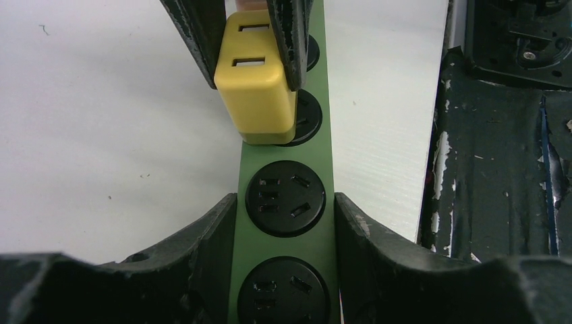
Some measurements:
Compare the green power strip and the yellow plug: which one is farther from the gripper's fingertips?
the yellow plug

In this photo, which way must the socket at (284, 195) travel vertically to reach the yellow plug: up or down?
up

